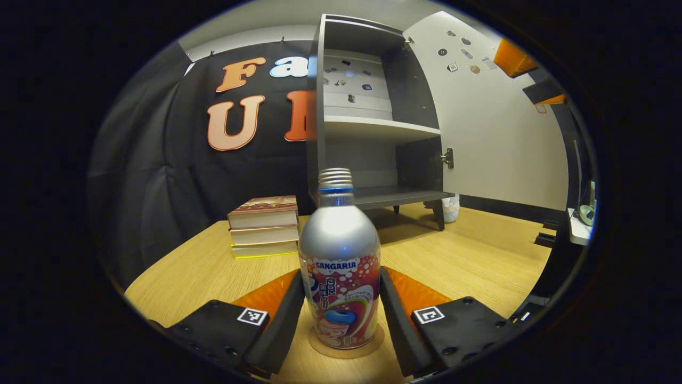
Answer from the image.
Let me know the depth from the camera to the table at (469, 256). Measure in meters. 0.28 meters.
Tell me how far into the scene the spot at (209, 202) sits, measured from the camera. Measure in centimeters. 66 centimeters.
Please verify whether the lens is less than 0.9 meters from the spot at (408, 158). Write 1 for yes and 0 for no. 1
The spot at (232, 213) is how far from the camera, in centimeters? 33 centimeters.
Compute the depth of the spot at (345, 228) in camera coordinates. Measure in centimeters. 11 centimeters.
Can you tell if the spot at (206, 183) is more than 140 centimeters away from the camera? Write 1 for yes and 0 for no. 0
